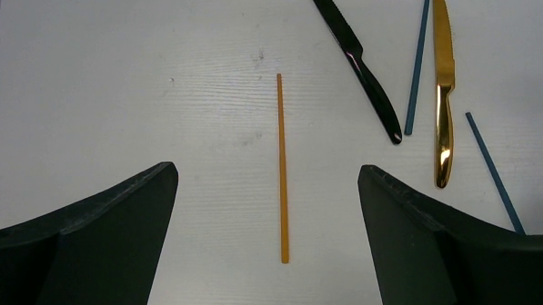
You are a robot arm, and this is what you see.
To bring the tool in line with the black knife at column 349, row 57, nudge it right.
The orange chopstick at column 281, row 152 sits two hundred eight millimetres from the gripper's fingertips.
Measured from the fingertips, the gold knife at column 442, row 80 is two hundred seventy-nine millimetres away.
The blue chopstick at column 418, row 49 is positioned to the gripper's right.
